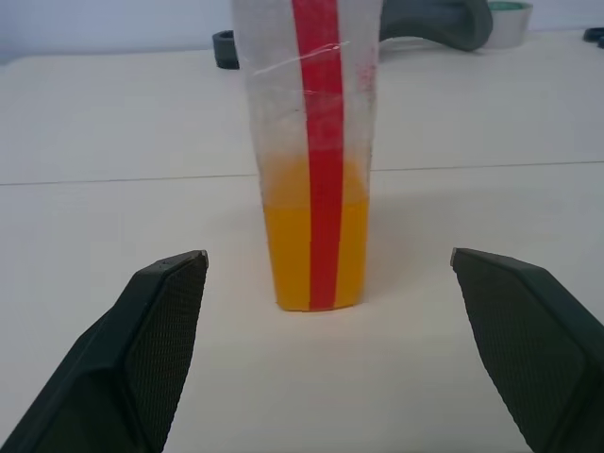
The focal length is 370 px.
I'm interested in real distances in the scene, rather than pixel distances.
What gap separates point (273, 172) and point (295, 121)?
0.80 inches

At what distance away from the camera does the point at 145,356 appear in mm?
64

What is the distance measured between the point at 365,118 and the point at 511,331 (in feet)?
0.25

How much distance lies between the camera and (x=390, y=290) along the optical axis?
18.5 cm

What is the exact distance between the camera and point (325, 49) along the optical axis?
0.11 metres

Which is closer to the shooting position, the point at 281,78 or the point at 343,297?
the point at 281,78

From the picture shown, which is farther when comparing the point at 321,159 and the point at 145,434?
the point at 321,159

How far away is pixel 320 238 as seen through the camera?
0.15 meters

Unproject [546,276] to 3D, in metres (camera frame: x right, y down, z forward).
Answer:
(0.049, 0.010, 0.074)

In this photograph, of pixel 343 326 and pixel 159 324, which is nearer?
pixel 159 324

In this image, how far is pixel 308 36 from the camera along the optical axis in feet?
0.35

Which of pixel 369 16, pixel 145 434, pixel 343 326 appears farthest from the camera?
pixel 343 326

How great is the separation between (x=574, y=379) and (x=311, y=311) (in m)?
0.12

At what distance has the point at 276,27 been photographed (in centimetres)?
10.5

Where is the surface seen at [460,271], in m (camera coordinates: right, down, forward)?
(0.042, 0.011, 0.099)

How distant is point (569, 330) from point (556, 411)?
0.01m

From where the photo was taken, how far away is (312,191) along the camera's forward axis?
0.440 ft

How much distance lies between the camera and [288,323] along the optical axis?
0.569 ft

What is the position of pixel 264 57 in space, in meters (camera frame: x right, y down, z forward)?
(-0.011, -0.051, 0.109)

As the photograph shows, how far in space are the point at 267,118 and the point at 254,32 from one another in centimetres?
2.5

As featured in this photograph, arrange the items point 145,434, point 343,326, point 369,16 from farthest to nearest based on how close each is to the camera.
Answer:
1. point 343,326
2. point 369,16
3. point 145,434

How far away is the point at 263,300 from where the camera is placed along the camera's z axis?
0.605 feet

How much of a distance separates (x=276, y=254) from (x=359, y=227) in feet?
0.12
